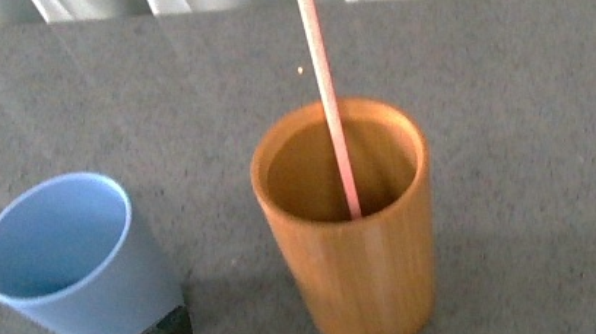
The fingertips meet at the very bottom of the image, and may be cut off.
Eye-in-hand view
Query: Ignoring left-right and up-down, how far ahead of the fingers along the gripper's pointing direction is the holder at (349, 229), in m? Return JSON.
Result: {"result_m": 0.12}
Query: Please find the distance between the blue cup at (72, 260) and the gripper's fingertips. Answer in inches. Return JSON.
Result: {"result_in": 12}
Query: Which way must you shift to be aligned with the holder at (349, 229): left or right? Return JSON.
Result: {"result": "left"}
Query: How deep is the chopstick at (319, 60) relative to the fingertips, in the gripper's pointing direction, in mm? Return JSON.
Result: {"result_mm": 182}
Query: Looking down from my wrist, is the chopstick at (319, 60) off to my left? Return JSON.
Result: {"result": true}
